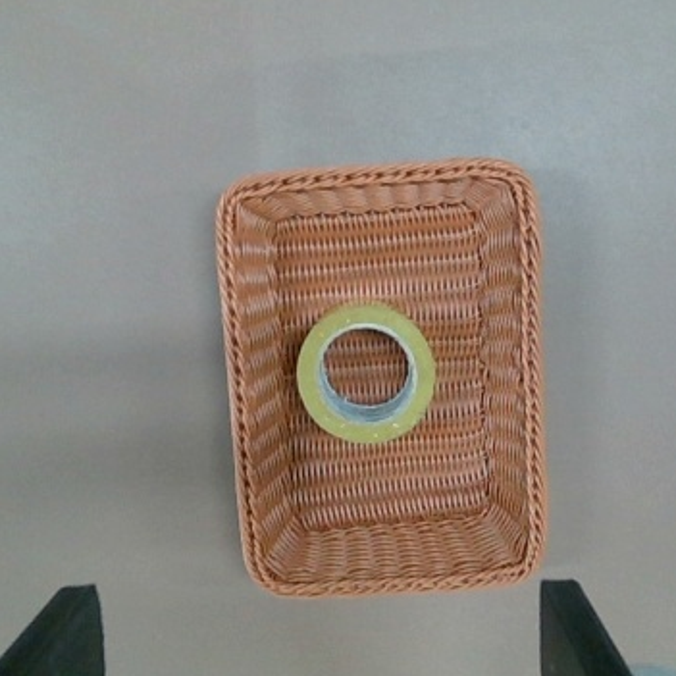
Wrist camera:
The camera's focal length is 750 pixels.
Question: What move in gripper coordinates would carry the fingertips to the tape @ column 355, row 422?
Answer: 0.3 centimeters to the right / 6.9 centimeters down / 42.9 centimeters forward

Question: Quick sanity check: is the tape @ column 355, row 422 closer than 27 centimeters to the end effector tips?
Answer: no

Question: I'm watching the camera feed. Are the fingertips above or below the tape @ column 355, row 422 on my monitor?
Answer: below

